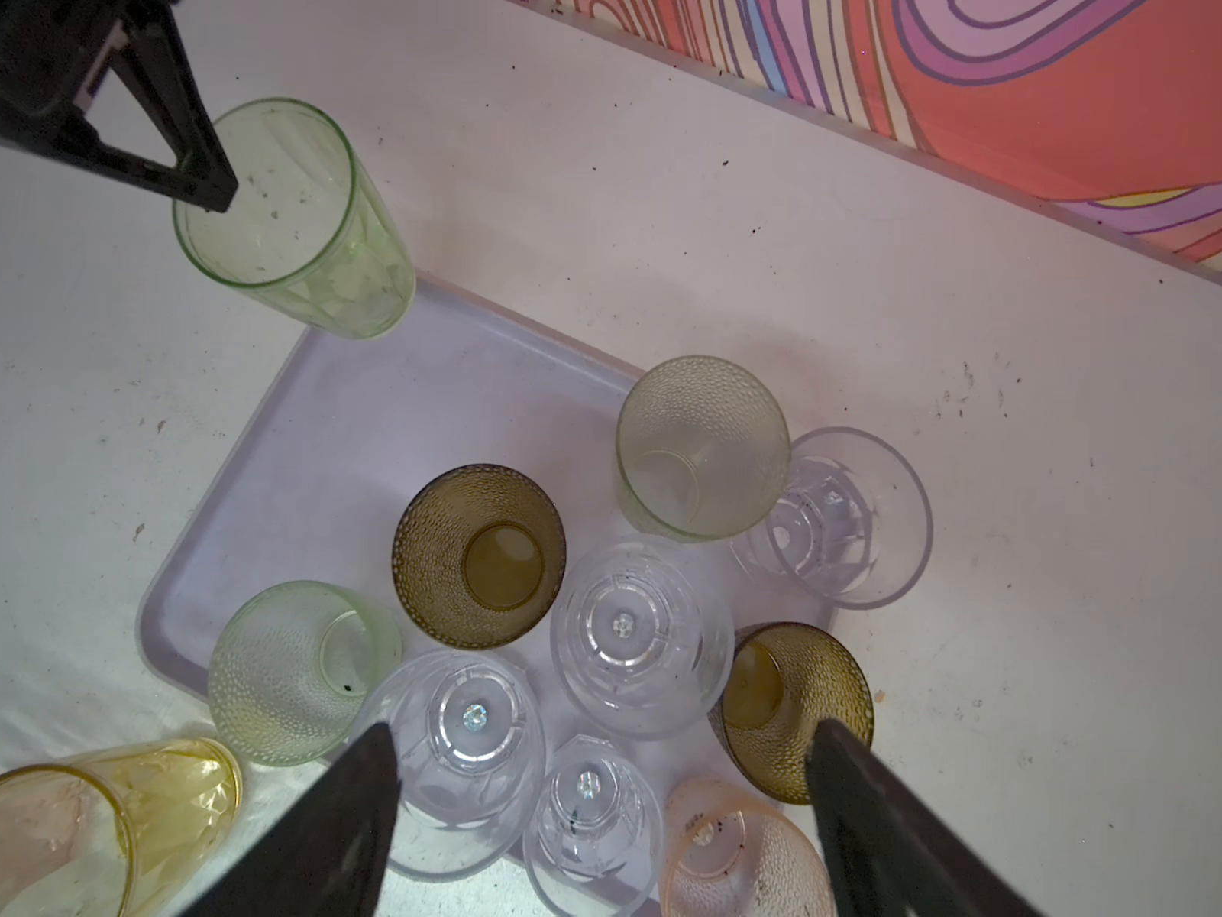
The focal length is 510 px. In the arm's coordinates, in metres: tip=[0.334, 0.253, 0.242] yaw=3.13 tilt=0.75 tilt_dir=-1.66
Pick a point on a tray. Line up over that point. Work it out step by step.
Tray: pixel (470, 387)
Where the gripper would land: (575, 660)
Offset right in the image ≈ -0.077 m
Offset up in the image ≈ 0.163 m
Image right, in the arm's axes = (cos(yaw), sin(yaw)) = (cos(3.13), sin(3.13)) = (-1.000, 0.012)
Image up, in the arm's axes = (-sin(yaw), cos(yaw)) = (-0.012, -1.000)
Move = offset right * image right + offset up * image up = -0.077 * (-1.000, 0.012) + 0.163 * (-0.012, -1.000) = (0.075, -0.164) m
Goal = tip + move = (0.334, 0.253) + (0.075, -0.164) = (0.409, 0.089) m
Length of the move = sqrt(0.075^2 + (-0.164)^2) = 0.180 m
Already lined up (within 0.02 m)? 0.180 >= 0.02, so no
